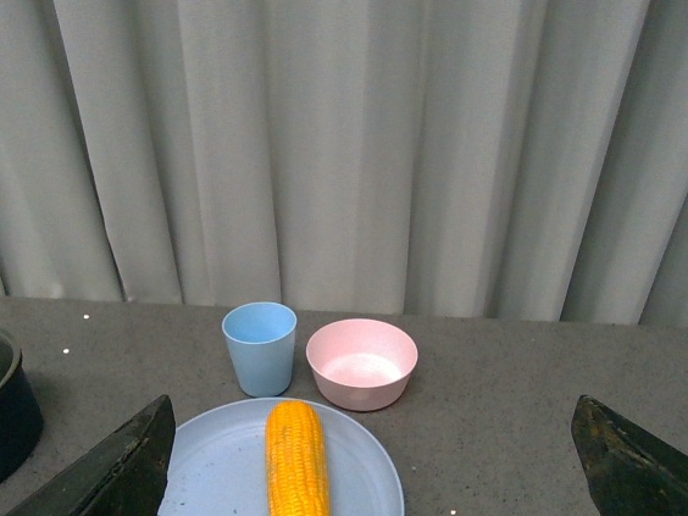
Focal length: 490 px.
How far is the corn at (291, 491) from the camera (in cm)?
38.4
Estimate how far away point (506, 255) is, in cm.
67.2
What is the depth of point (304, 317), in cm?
67.7
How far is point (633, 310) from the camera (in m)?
0.654
